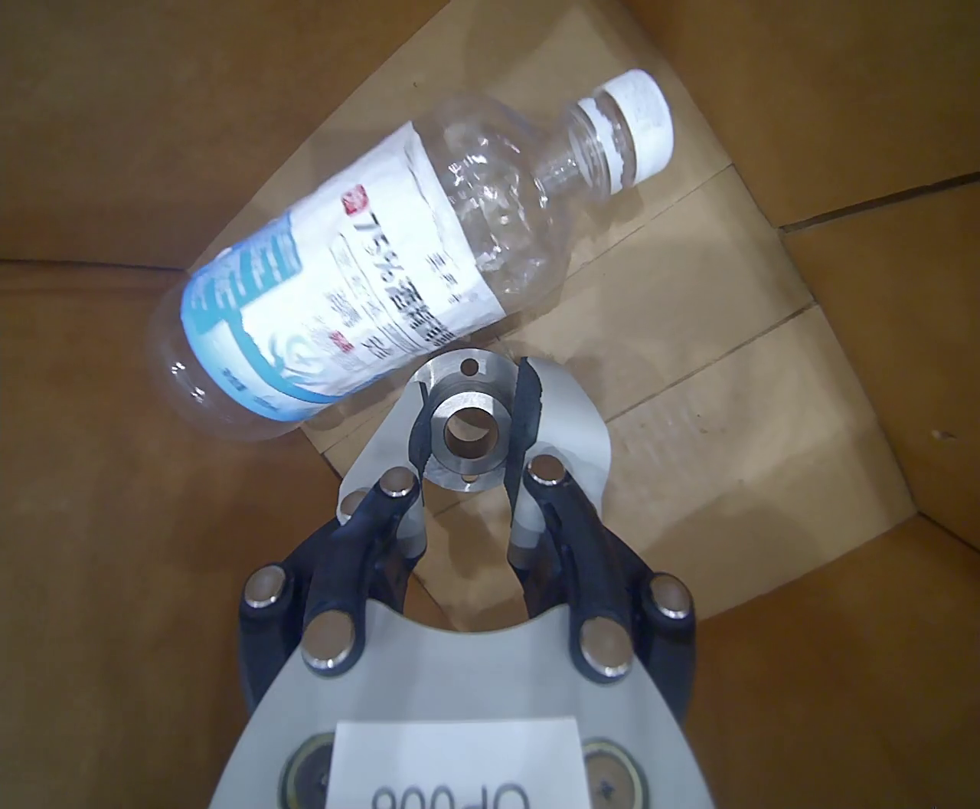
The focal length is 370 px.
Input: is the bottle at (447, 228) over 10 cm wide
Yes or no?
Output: No.
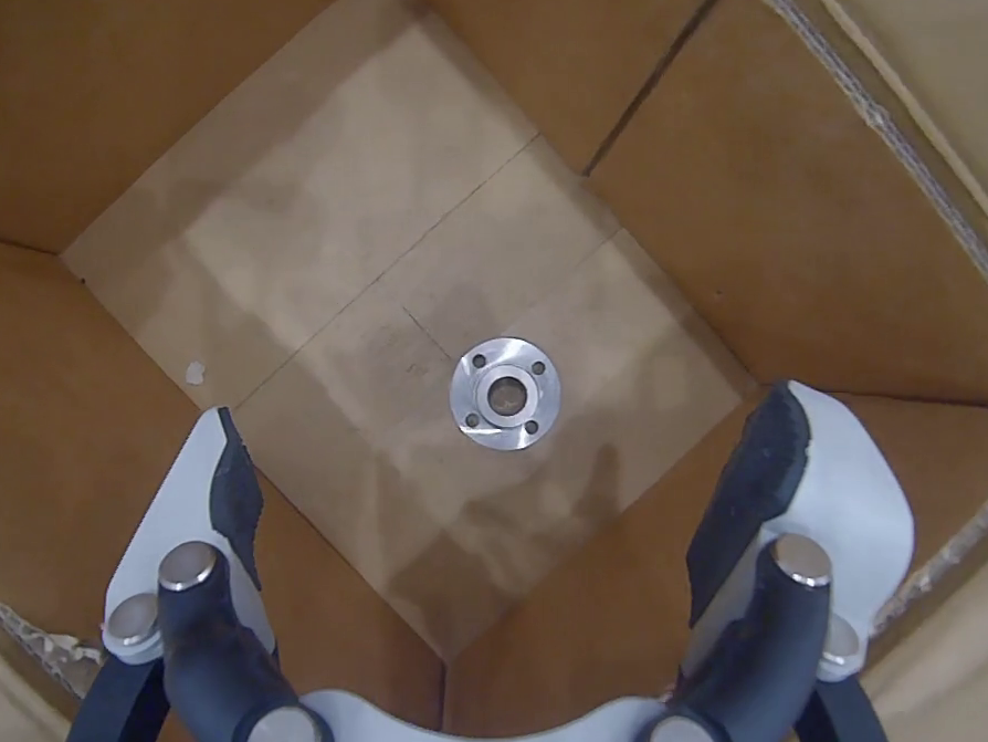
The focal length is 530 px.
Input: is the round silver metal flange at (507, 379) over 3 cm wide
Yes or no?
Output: Yes.
